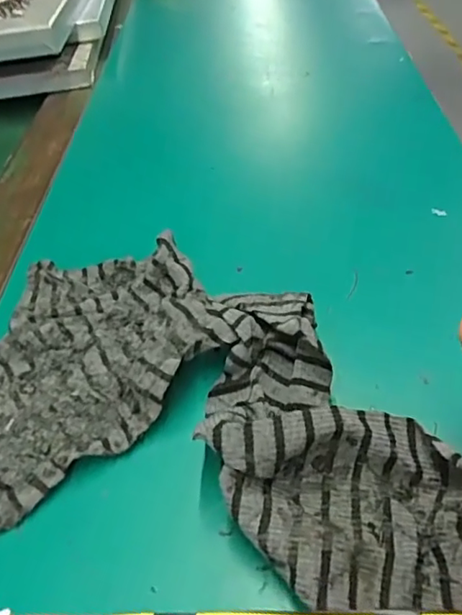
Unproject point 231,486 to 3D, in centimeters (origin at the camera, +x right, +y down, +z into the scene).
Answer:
(0.0, 6.5, 21.1)

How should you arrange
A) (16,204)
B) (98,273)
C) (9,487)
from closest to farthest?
(9,487) < (98,273) < (16,204)

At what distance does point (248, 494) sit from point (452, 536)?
2.87 inches

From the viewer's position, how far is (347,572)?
19.6 cm

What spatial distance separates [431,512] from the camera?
0.693 ft

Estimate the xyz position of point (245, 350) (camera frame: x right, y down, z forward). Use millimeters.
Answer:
(7, 19, 259)

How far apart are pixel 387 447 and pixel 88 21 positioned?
21.45 inches

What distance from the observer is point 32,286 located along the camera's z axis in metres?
0.330

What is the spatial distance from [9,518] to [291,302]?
0.495 feet

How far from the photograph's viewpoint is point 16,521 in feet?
0.784

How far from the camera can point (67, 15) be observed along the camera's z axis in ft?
1.918

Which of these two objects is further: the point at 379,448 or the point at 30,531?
the point at 30,531

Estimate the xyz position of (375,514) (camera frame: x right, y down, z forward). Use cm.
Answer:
(5.3, 7.6, 21.1)

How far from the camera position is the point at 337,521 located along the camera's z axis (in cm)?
20.9

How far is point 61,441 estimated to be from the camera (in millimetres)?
258

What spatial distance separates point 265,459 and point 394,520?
0.171 ft

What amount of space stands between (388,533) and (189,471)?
8.4 centimetres

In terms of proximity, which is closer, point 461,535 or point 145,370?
point 461,535

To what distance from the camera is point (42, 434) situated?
0.844ft

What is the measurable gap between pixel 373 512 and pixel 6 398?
16.7 centimetres

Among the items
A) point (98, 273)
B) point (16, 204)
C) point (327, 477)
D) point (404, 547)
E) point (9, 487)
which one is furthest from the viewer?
point (16, 204)

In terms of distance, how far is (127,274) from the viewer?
0.327 metres

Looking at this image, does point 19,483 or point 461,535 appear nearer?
point 461,535
